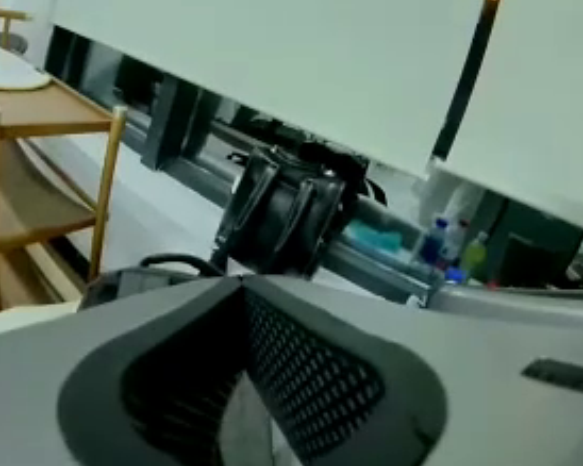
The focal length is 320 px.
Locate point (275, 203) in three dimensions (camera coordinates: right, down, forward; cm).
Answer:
(-3.6, -6.8, 75.8)

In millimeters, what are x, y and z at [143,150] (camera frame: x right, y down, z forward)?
(-521, -268, 1038)

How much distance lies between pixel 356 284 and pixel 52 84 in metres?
0.944

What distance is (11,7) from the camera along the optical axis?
85.2cm

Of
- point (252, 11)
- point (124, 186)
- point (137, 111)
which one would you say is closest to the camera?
point (252, 11)

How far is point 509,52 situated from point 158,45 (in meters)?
0.995

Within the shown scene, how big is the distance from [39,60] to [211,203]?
1.179 metres

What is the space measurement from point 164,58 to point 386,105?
696 millimetres

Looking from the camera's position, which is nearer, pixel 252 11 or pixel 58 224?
pixel 58 224

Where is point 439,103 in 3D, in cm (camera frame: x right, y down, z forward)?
(33.4, -26.3, 64.6)

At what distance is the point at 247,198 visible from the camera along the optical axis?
2.569 feet

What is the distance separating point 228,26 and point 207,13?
0.093m

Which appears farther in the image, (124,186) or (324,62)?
(124,186)

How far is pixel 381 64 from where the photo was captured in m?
0.655

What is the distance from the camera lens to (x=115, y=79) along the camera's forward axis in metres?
1.534

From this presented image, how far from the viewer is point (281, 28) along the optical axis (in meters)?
0.700

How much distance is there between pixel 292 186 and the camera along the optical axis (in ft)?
2.392

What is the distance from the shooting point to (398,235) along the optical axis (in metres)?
1.293

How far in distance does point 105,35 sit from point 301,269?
1084 millimetres

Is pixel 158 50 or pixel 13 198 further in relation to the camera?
pixel 158 50

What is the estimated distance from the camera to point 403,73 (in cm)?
64.7

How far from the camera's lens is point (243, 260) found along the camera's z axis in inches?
32.80

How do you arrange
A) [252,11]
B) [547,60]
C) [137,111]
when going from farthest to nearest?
[137,111] → [252,11] → [547,60]
